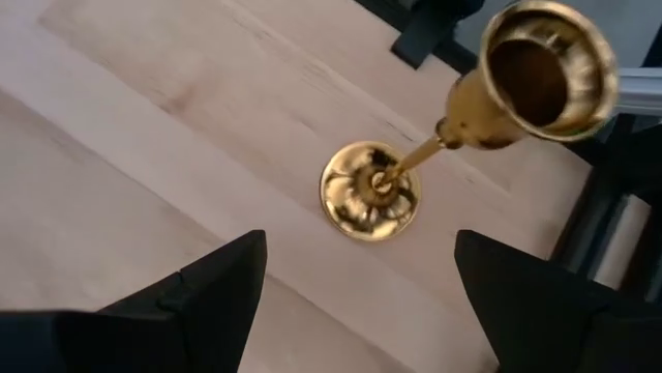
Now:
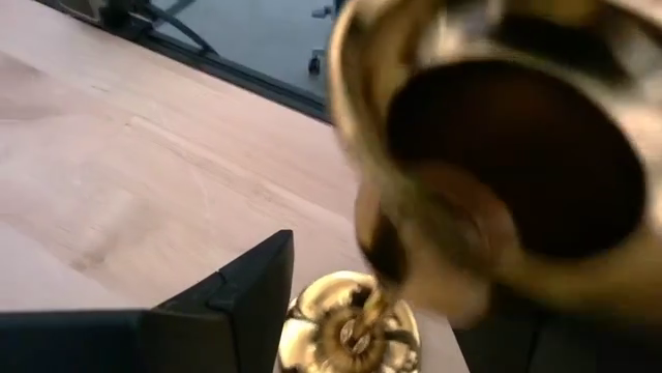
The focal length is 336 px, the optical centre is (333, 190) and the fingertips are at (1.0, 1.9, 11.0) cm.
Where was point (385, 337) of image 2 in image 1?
[398, 190]
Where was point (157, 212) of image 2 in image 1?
[226, 74]
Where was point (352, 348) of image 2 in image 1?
[378, 189]
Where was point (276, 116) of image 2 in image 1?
out of view
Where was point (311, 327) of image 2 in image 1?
[348, 179]
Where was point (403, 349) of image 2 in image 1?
[406, 203]
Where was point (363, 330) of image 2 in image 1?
[389, 180]
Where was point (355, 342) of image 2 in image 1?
[381, 186]
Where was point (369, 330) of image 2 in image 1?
[392, 181]
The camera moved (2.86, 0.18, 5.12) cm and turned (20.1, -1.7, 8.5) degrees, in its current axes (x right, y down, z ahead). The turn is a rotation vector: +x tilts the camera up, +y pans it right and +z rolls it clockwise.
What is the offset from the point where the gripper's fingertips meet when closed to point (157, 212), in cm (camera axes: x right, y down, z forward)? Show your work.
In image 1: (226, 74)
Lens distortion: small
With the camera's turn undone = (226, 74) rotated by (-20.1, 1.7, -8.5) degrees = (235, 211)
Parallax in x = 235 − 157 = 78 px
Pixels from centre = 235 − 333 = -98 px
Depth = (focal length × move right − pixels from centre × move ahead) ÷ parallax = (336 × 2.86 − (-98) × 5.12) ÷ 78 = (960.96 − (-501.76)) ÷ 78 = 1462.72 ÷ 78 = 18.8 cm
Right of the camera = (x − centre x) × depth ÷ focal length = (157 − 333) × 18.8 ÷ 336 = -9.8 cm
Down from the camera = (y − centre y) × depth ÷ focal length = (212 − 190) × 18.8 ÷ 336 = 1.2 cm
Offset = (right, down, depth) − fingertips = (-9.8, 1.2, 18.8) − (1.0, 1.9, 11.0) = (-10.8, -0.7, 7.8) cm
Is that point where the fingertips would close? no
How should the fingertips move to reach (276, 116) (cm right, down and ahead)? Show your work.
In image 1: out of view, so can't triangulate
Depth by eye ≈ 23.3 cm
Right of the camera = (x − centre x) × depth ÷ focal length = (276 − 333) × 23.3 ÷ 336 = -4.0 cm
Down from the camera = (y − centre y) × depth ÷ focal length = (116 − 190) × 23.3 ÷ 336 = -5.1 cm
Offset = (right, down, depth) − fingertips = (-4.0, -5.1, 23.3) − (1.0, 1.9, 11.0) = (-5.0, -7.0, 12.3) cm
Is that point where the fingertips would close? no
